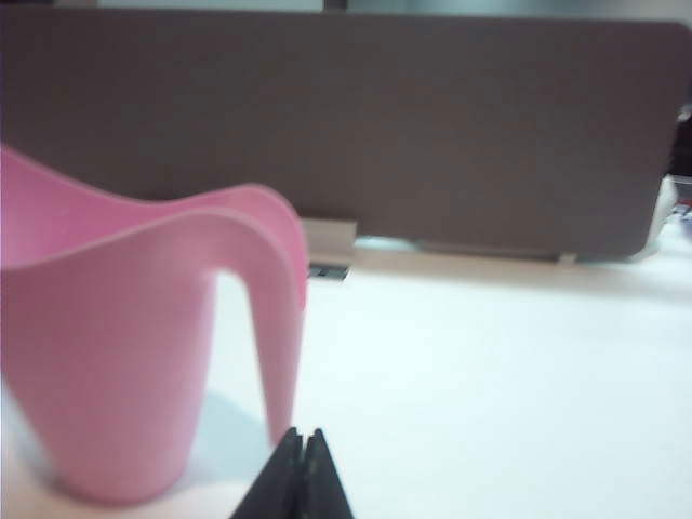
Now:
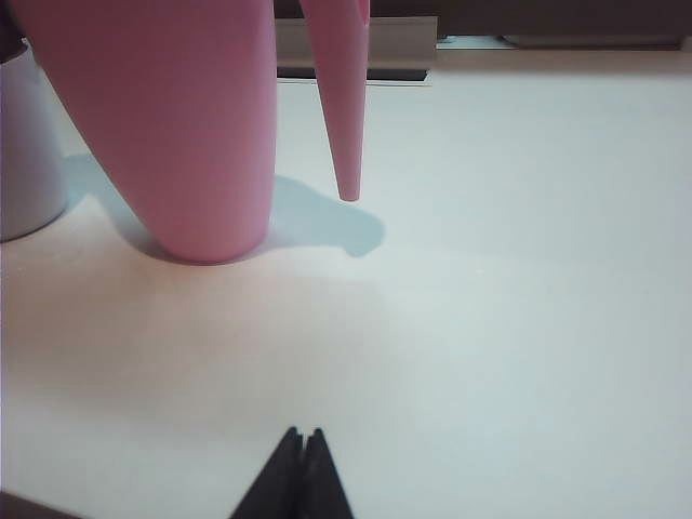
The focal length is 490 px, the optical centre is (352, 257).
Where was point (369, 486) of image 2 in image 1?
out of view
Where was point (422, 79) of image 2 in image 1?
[343, 277]
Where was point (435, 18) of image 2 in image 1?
[354, 222]
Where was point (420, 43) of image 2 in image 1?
[340, 242]
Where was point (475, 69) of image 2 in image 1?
[389, 270]
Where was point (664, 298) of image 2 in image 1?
out of view
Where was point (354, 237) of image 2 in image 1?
hidden
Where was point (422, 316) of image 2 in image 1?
out of view
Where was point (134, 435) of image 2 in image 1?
out of view
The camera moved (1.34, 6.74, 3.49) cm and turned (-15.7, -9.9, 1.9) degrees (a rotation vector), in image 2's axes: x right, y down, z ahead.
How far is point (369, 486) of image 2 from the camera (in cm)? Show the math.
In image 1: out of view, so can't triangulate
Depth by eye ≈ 21.5 cm
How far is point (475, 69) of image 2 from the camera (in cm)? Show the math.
In image 1: (389, 270)
Lens distortion: small
With the camera's turn undone = (389, 270) rotated by (15.7, 9.9, -1.9) degrees = (477, 128)
Disparity in y = 128 − 69 = 59 px
Pixels from centre = 128 − 257 = -129 px
Depth = (focal length × move down − pixels from centre × move ahead) ÷ disparity = (490 × 6.74 − (-129) × 3.49) ÷ 59 = (3302.6 − (-450.21)) ÷ 59 = 3752.81 ÷ 59 = 63.6 cm
